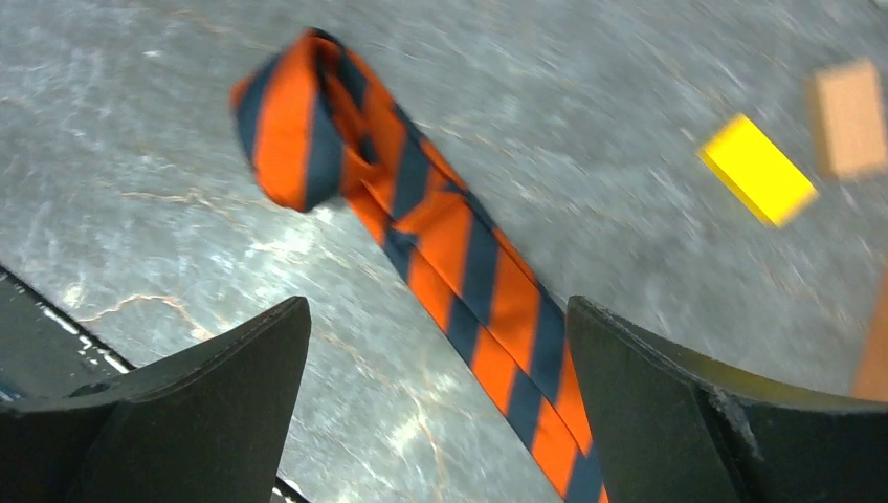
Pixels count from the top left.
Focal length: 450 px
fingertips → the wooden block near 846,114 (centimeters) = 22.1
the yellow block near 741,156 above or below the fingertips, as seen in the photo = above
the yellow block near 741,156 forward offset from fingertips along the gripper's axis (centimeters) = 9.4
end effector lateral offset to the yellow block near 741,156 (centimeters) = 14.9 to the right
